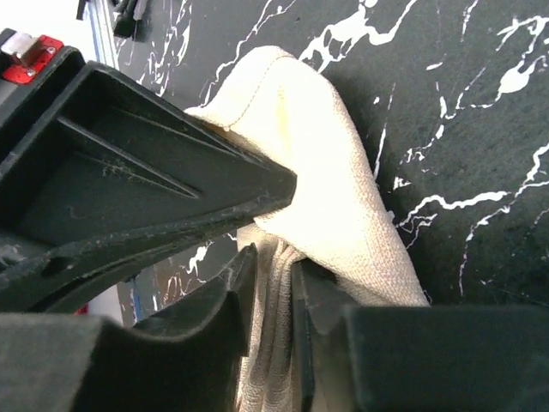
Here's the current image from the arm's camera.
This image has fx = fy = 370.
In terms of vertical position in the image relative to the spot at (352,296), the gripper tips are further up.
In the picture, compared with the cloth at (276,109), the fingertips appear lower.
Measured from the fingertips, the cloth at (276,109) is 0.056 m away.
